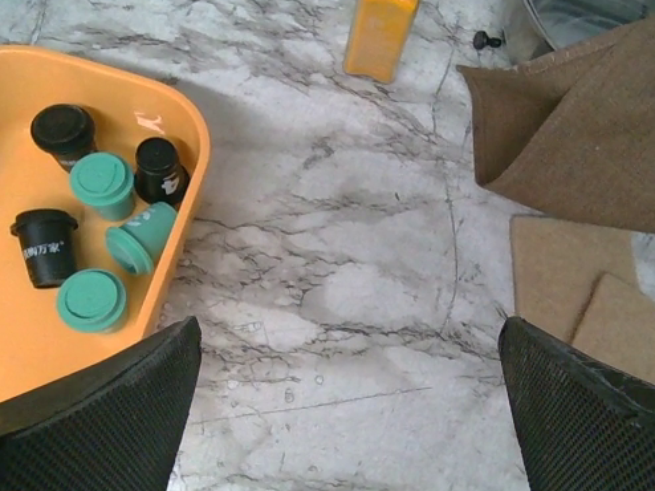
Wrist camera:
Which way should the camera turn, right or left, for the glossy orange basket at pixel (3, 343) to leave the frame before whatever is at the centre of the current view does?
Right.

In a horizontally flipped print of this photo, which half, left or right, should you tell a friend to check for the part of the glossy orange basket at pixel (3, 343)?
Right.

